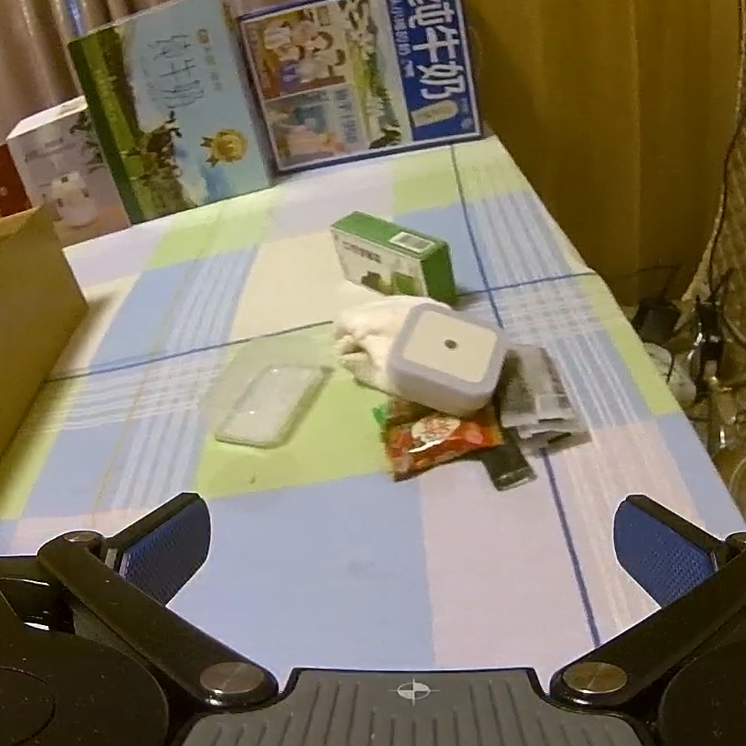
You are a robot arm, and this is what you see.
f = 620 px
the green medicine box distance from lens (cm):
49
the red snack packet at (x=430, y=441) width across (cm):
3
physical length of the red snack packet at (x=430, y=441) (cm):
7
